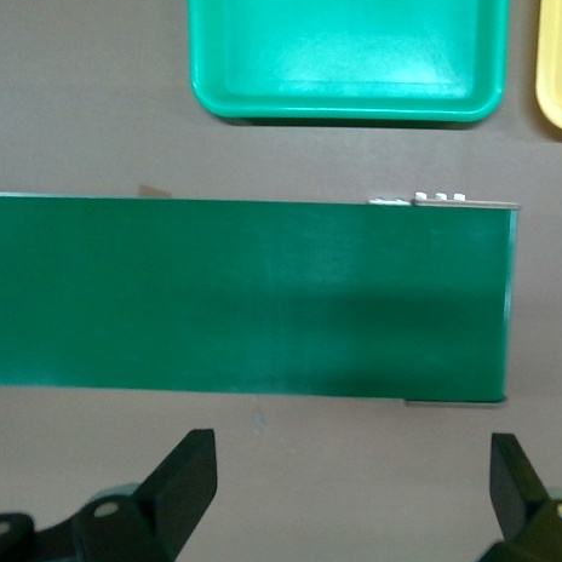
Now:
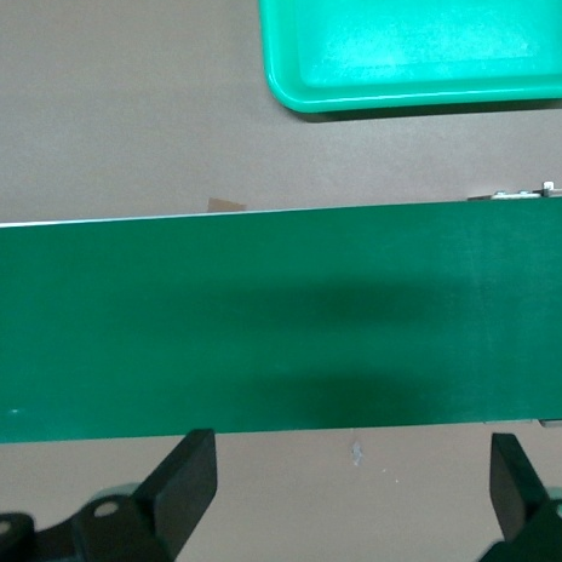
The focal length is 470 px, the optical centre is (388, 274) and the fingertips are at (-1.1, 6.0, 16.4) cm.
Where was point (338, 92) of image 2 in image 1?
[257, 101]
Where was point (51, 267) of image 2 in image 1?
out of view
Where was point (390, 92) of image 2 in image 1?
[303, 105]
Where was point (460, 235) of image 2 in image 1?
[346, 233]
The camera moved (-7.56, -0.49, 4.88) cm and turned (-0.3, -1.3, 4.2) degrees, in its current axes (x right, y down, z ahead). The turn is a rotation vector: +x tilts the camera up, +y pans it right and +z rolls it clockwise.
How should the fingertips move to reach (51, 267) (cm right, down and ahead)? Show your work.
Same point in image 1: out of view, so can't triangulate
Depth ≈ 30.0 cm
Right of the camera ≈ -21.8 cm
Down from the camera ≈ -0.5 cm
From the fingertips = (right, down, depth) − fingertips = (-21.8, -0.5, 30.0) − (-1.1, 6.0, 16.4) = (-20.7, -6.5, 13.6) cm
If I closed now, would that point be between the fingertips? no
